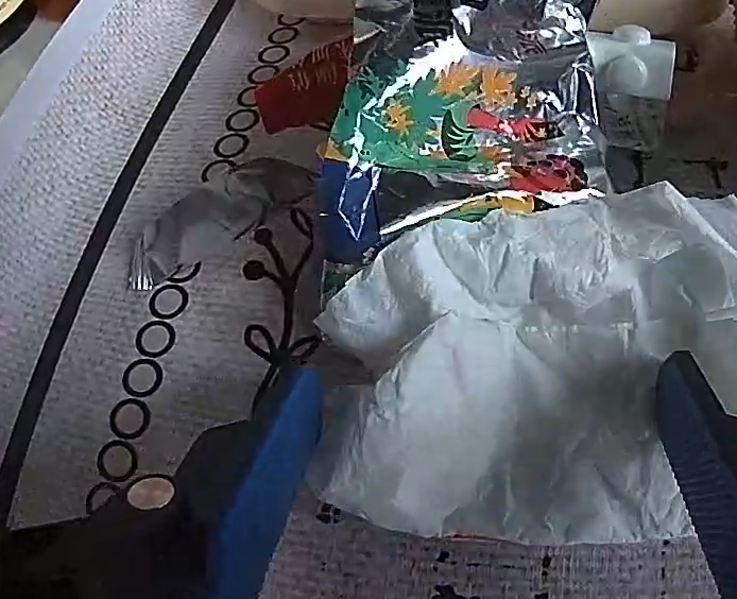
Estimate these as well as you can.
quick q: pixel [134, 168] farther from cam than pixel [181, 378]? Reply YES or NO.
YES
From the camera, how far is pixel [604, 389]? Give it in cm.
Around 11.2 centimetres.
Tell me how far into the scene pixel [286, 300] sits, measured from the camera. Give it in cm.
It's about 15.9 centimetres away.
Next: depth of pixel [302, 113] minus depth of pixel [338, 569]. Give it in cm.
Depth difference is 5.3 centimetres.
Is the camera more than 20 centimetres away from pixel [551, 146]? Reply YES or NO.
NO
